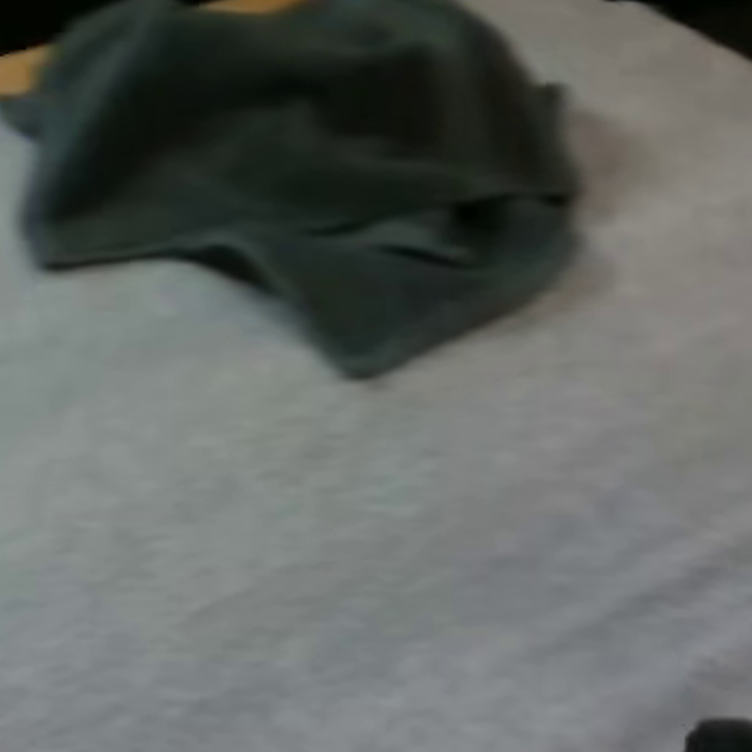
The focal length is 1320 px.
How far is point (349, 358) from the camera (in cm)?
56.4
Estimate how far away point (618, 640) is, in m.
0.466
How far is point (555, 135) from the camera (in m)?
0.680
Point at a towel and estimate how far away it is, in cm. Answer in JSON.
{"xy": [308, 167], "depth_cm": 60.5}
